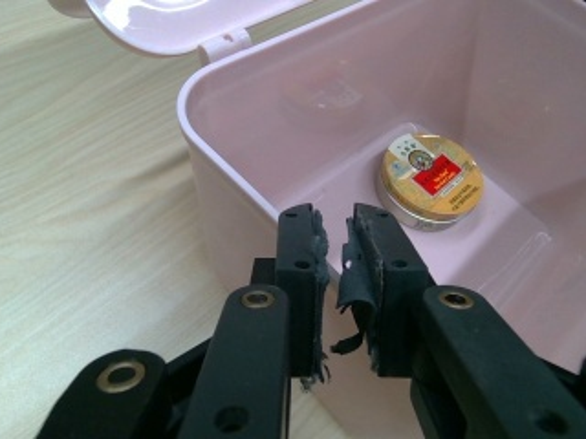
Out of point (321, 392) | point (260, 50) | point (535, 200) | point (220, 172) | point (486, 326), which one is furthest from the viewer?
point (535, 200)

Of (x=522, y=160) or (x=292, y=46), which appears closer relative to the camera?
(x=292, y=46)

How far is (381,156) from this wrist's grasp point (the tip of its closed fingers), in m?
0.20

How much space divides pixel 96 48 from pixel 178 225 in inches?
7.38

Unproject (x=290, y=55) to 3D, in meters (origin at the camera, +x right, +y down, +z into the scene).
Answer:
(-0.001, -0.070, 0.169)

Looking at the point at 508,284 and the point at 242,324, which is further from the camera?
the point at 508,284

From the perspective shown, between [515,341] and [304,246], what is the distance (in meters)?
0.04

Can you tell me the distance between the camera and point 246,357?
0.06 metres

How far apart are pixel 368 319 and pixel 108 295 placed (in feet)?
0.61

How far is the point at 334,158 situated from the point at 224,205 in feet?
0.51

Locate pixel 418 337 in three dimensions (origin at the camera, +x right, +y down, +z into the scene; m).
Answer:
(0.024, 0.023, 0.076)

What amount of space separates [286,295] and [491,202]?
260mm

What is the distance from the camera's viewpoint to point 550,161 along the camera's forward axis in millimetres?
255

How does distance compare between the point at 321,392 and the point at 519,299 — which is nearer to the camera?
the point at 321,392

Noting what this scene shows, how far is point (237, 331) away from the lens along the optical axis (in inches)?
2.54

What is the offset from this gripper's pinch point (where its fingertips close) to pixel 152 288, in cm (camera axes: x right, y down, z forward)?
(-9.2, 3.2, 11.6)

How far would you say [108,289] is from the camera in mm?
226

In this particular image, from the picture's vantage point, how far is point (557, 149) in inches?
9.72

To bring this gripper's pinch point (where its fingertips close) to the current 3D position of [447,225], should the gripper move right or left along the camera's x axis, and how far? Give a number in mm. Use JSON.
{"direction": "right", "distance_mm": 93}

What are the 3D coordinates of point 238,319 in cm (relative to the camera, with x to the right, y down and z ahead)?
(-0.9, 1.7, 6.8)

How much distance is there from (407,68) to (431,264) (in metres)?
0.13

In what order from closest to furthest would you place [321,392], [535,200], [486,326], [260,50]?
[486,326]
[260,50]
[321,392]
[535,200]

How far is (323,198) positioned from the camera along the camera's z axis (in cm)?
27.2

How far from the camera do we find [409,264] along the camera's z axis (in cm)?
8.0

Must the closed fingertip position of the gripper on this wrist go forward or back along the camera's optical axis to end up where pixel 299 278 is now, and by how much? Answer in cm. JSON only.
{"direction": "back", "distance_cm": 3.4}

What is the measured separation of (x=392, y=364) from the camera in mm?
81

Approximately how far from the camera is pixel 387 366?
81 millimetres
